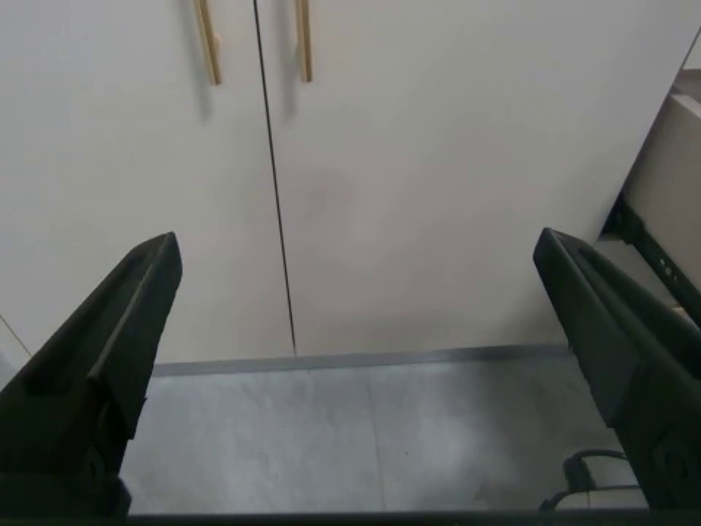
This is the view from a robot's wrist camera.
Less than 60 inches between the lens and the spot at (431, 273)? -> Yep
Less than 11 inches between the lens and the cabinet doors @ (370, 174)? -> Nope
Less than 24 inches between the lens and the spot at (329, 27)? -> Yep
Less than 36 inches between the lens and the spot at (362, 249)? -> Yep
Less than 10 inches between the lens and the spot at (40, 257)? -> Nope
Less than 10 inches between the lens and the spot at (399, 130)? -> Nope
